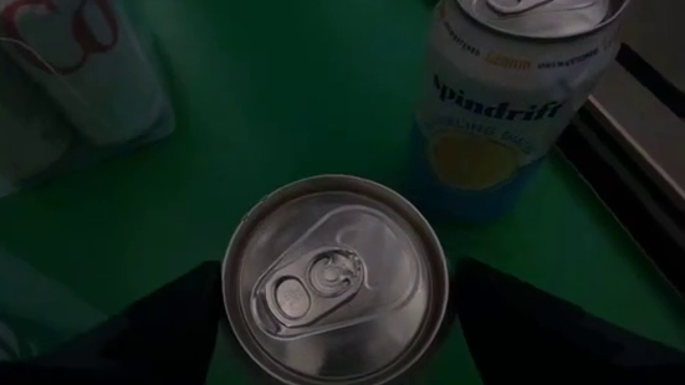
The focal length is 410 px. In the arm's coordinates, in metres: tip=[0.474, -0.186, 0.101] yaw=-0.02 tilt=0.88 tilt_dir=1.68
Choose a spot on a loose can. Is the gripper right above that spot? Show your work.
Loose can: at (333, 287)
Spot straight below the gripper: (329, 277)
Gap right in the image ~ 0.001 m
Gap up in the image ~ -0.004 m
Image right, in the arm's axes = (cos(yaw), sin(yaw)) = (cos(-0.02), sin(-0.02)) = (1.000, -0.020)
Image up, in the arm's axes = (-sin(yaw), cos(yaw)) = (0.020, 1.000)
Move = gap right * image right + gap up * image up = 0.001 * (1.000, -0.020) + (-0.004) * (0.020, 1.000) = (0.001, -0.004) m
New position = tip + move = (0.474, -0.186) + (0.001, -0.004) = (0.475, -0.190) m
Distance to move = sqrt(0.001**2 + (-0.004)**2) = 0.004 m
Lined up (within 0.02 m)? 0.004 < 0.02, so yes
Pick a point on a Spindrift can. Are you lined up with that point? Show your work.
Spindrift can: at (511, 87)
Spot straight below the gripper: (329, 277)
Gap right in the image ~ 0.066 m
Gap up in the image ~ 0.068 m
Image right, in the arm's axes = (cos(yaw), sin(yaw)) = (cos(-0.02), sin(-0.02)) = (1.000, -0.020)
Image up, in the arm's axes = (-sin(yaw), cos(yaw)) = (0.020, 1.000)
Move = gap right * image right + gap up * image up = 0.066 * (1.000, -0.020) + 0.068 * (0.020, 1.000) = (0.067, 0.067) m
New position = tip + move = (0.474, -0.186) + (0.067, 0.067) = (0.541, -0.119) m
Distance to move = sqrt(0.067**2 + 0.067**2) = 0.095 m
Lined up (within 0.02 m)? 0.095 >= 0.02, so no
